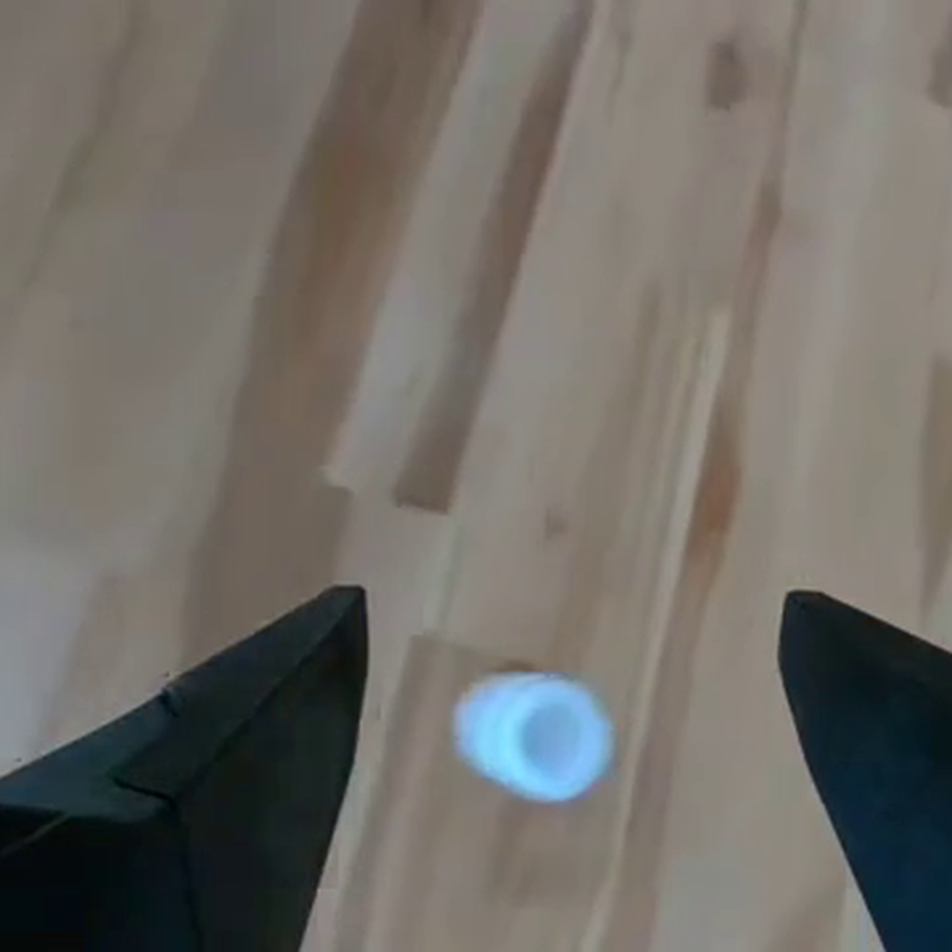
### Measure the width of the white bottle located at (530, 733) from the image. Give it in cm.
3.6 centimeters

### How far away from the viewer does the white bottle located at (530, 733) sit? Give it in cm.
24.4 centimeters

